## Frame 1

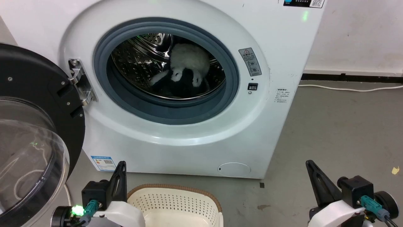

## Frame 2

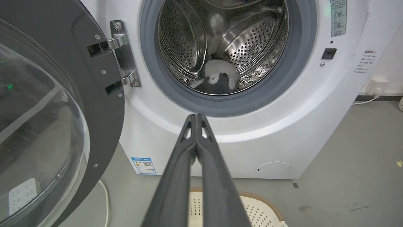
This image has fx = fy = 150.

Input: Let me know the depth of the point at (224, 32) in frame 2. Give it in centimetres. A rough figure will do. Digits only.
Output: 63
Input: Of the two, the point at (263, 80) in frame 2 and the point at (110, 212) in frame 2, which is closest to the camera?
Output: point at (263, 80) in frame 2
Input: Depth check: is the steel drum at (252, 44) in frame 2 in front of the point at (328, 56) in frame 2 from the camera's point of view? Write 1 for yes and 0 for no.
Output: 0
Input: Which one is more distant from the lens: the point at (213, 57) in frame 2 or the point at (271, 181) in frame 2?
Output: point at (213, 57) in frame 2
